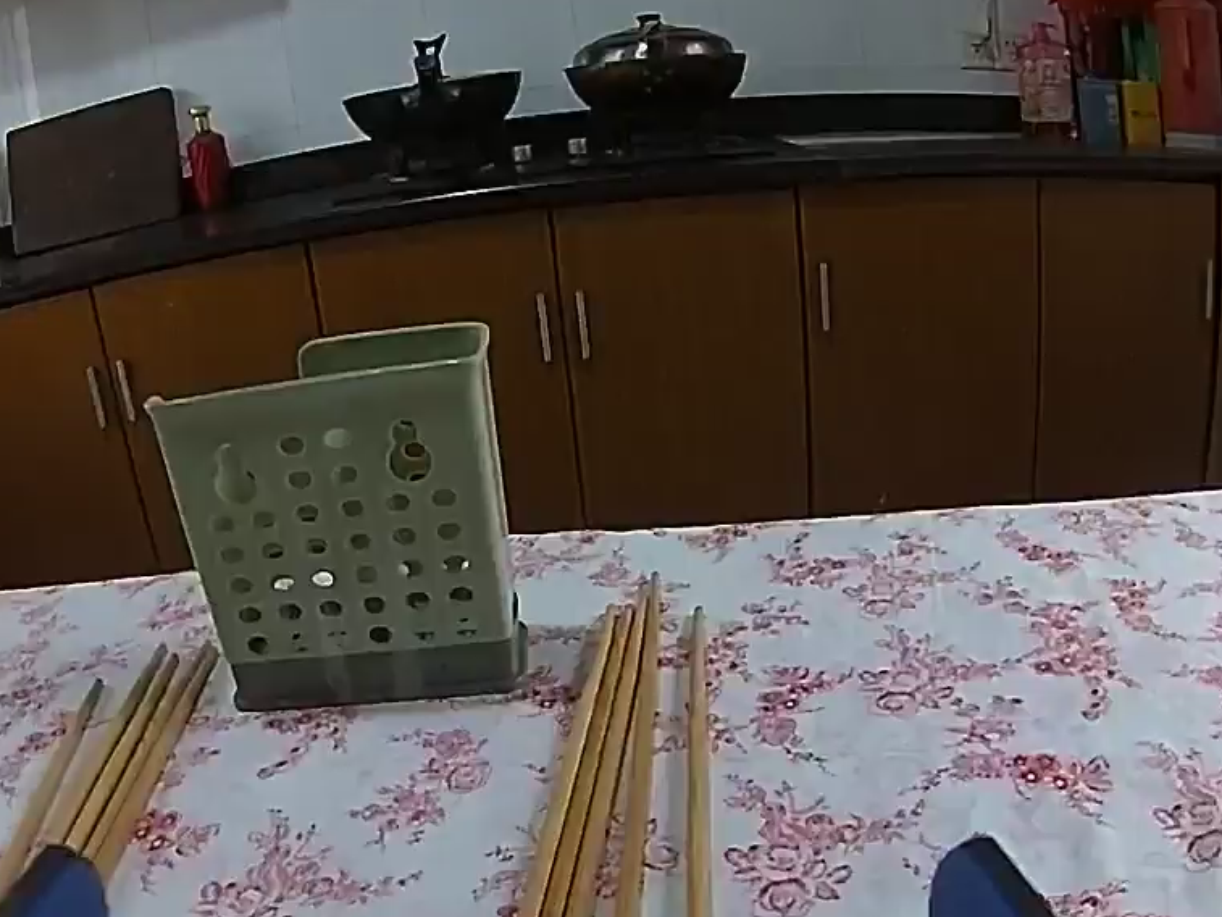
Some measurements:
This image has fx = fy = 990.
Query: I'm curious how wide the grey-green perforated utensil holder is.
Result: Around 13.0 cm
